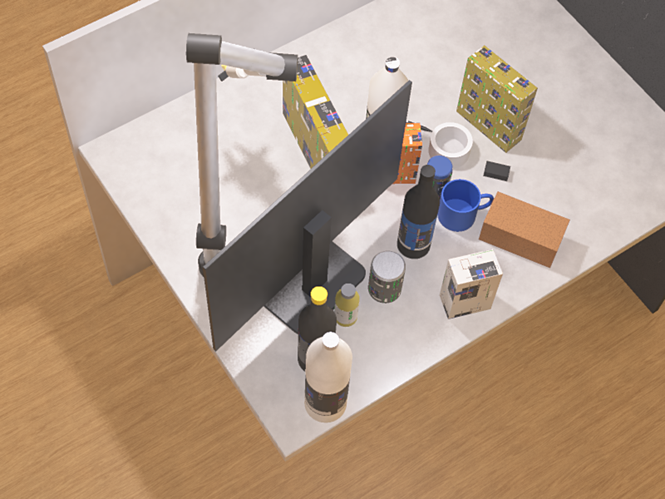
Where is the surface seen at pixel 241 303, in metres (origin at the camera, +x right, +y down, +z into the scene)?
(-0.180, 0.107, 2.303)

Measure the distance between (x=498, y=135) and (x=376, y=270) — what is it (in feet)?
1.655

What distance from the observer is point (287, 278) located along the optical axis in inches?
95.24

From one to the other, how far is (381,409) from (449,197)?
753mm

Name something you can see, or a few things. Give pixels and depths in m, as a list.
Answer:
- block [496,170]: 2.696 m
- bottle [327,377]: 2.198 m

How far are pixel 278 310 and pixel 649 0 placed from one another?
3.624ft

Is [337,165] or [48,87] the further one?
[48,87]

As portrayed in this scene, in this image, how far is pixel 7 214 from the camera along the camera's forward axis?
11.188 ft

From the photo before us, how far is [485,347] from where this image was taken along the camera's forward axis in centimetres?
325.7

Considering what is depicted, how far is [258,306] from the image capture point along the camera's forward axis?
2.392 m

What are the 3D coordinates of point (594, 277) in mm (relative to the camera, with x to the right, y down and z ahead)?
(759, 81, 3378)

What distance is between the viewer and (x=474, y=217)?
102.75 inches

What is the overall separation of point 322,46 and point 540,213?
0.711 m

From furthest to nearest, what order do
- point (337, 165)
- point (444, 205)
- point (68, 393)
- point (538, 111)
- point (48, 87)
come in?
point (48, 87) > point (68, 393) > point (538, 111) > point (444, 205) > point (337, 165)

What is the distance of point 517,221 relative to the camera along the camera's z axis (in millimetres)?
2562

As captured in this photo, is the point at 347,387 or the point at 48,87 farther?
the point at 48,87

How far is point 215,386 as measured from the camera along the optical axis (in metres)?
3.172

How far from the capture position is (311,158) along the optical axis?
2660mm
